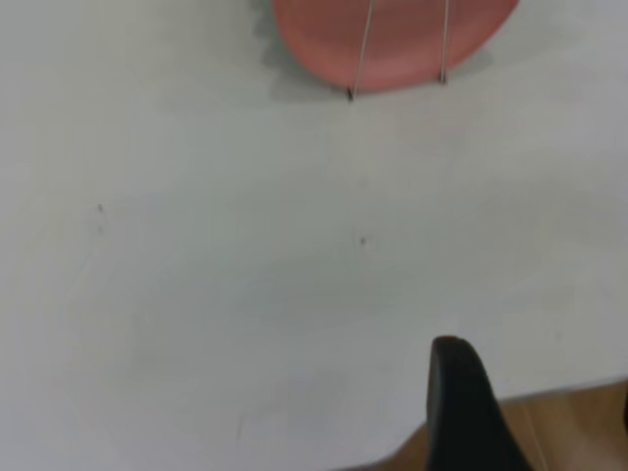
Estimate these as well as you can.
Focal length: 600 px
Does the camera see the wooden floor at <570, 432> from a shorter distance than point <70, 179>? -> Yes.
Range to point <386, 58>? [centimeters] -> 52.7
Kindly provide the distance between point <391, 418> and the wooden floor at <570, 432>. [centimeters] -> 12.3
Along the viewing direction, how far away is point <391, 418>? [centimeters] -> 41.6
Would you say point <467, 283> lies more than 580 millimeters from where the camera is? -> No.
